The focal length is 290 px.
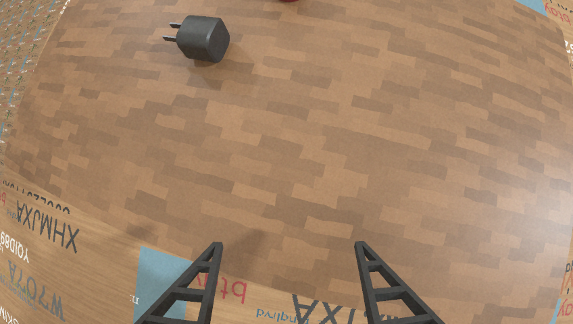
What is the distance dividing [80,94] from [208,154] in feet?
0.52

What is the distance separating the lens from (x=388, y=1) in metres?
0.21

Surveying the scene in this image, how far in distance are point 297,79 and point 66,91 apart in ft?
0.77

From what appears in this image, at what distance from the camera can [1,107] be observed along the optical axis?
149.8 cm

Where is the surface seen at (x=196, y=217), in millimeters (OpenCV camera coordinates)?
(-63, 39, 195)

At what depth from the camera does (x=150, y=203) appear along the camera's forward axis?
0.20 meters

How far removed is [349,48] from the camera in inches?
8.13

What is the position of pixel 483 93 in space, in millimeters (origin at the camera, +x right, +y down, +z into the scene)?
(154, -54, 188)

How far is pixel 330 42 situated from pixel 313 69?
0.090 feet

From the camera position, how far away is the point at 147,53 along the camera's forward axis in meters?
0.23

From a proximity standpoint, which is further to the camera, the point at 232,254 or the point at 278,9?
the point at 278,9

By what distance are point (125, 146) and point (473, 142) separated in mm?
268

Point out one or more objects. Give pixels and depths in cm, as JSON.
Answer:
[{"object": "plug", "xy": [201, 38], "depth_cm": 18.5}]

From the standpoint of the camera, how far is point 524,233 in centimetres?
16.5

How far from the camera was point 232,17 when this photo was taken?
224mm

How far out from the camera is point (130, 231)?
0.651 ft

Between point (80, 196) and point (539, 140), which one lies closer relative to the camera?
point (539, 140)
